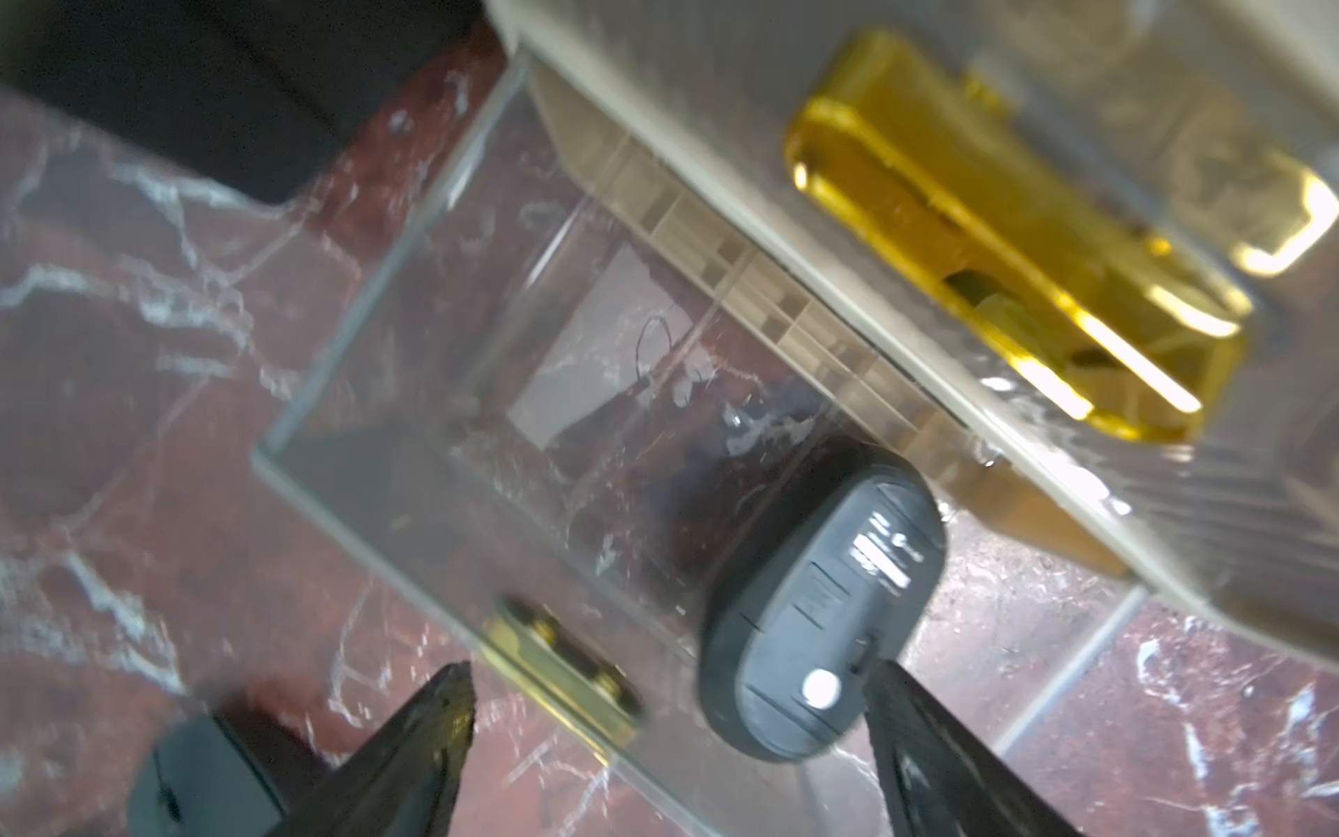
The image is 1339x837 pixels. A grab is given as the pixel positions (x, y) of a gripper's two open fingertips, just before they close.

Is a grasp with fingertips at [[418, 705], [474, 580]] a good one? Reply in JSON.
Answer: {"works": false, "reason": "slips"}

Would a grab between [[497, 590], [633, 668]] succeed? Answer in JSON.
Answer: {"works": false, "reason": "finger_hits_object"}

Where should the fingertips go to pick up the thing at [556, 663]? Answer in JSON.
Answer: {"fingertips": [[488, 562], [650, 722]]}

